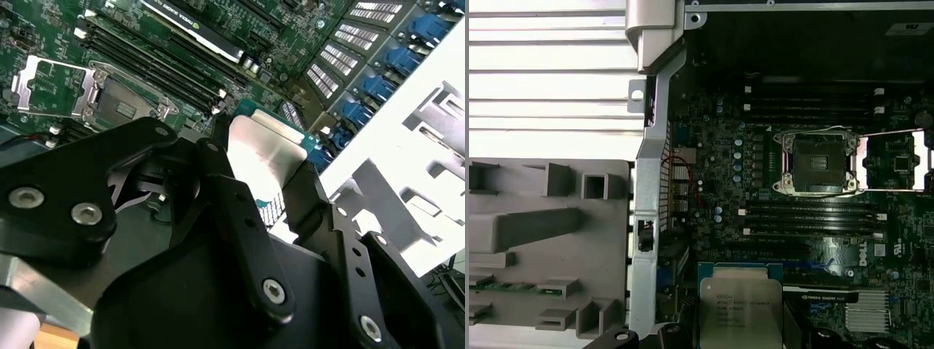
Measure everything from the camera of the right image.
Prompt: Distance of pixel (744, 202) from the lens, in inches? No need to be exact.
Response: about 12 in

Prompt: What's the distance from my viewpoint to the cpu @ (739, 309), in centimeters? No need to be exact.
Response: about 14 cm

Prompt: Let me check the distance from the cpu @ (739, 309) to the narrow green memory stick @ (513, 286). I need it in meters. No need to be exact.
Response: about 0.32 m

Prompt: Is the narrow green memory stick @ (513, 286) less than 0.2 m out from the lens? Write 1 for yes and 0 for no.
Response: 0

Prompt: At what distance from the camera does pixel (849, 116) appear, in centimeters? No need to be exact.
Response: about 32 cm

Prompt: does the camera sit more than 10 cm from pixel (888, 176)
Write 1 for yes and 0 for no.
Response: 1

